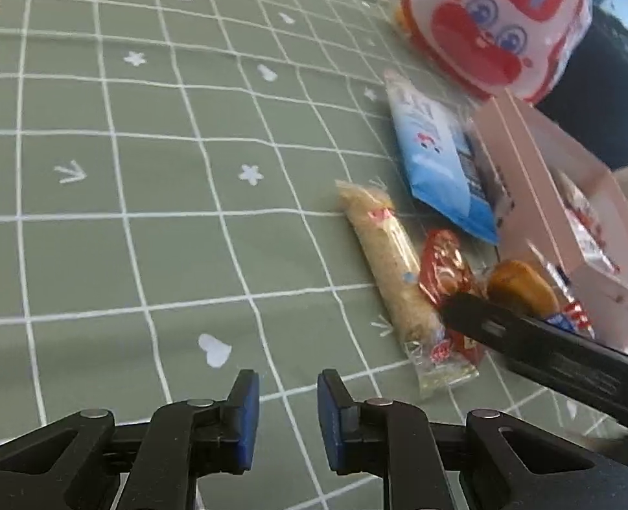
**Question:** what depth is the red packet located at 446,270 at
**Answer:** It's roughly 27.9 cm from the lens.

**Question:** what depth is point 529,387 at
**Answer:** It's roughly 29.4 cm from the lens.

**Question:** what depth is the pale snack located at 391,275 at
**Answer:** It's roughly 26.3 cm from the lens.

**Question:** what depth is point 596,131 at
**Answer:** It's roughly 186.4 cm from the lens.

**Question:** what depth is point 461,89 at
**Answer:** It's roughly 51.7 cm from the lens.

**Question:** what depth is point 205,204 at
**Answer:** It's roughly 23.8 cm from the lens.

